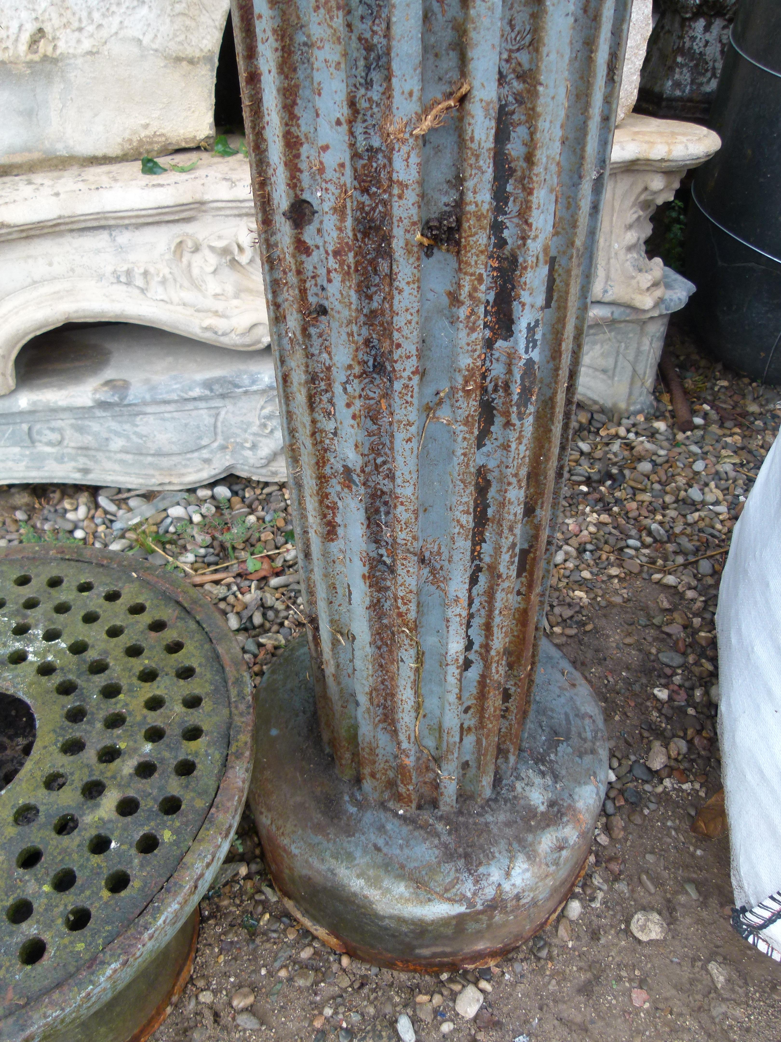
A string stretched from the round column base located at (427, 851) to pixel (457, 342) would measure 50cm.
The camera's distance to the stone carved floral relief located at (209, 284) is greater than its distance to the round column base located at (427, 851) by 38cm.
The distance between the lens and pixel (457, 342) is 76cm.
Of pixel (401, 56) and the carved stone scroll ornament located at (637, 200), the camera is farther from the carved stone scroll ornament located at (637, 200).
